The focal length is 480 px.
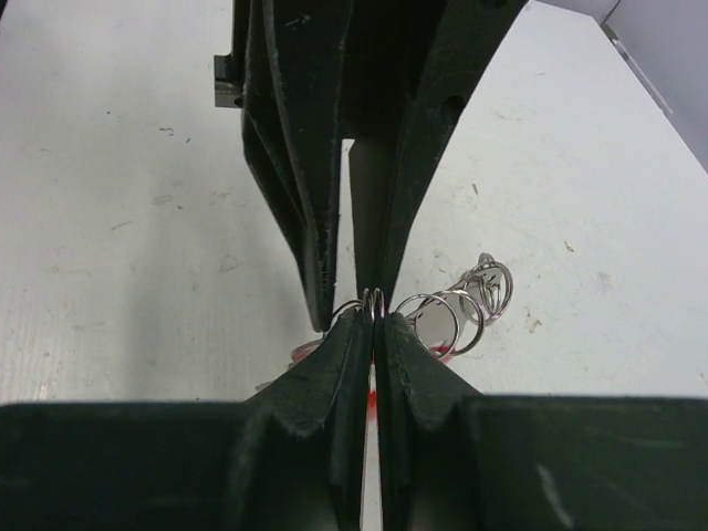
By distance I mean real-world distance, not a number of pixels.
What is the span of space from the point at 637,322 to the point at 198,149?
35.2 cm

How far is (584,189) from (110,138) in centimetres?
40.0

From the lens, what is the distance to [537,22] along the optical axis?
0.640 metres

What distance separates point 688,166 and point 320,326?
575 mm

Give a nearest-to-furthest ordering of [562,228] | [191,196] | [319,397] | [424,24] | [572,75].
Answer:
[319,397], [424,24], [191,196], [562,228], [572,75]

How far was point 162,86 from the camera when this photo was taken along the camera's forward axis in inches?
13.87

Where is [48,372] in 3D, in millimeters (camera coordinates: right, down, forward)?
(-140, 49, 227)

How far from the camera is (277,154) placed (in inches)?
6.21

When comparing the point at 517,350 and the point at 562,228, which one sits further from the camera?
the point at 562,228

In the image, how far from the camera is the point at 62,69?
13.14 inches

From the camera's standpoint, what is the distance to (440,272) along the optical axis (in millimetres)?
333

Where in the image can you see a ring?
[371,298]

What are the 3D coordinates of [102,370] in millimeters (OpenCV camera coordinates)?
(-119, 50, 234)

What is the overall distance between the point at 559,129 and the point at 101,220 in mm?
437

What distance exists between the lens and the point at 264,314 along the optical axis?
0.902ft

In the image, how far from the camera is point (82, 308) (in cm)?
24.8

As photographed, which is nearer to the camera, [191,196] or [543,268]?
[191,196]

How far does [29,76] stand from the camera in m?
0.322
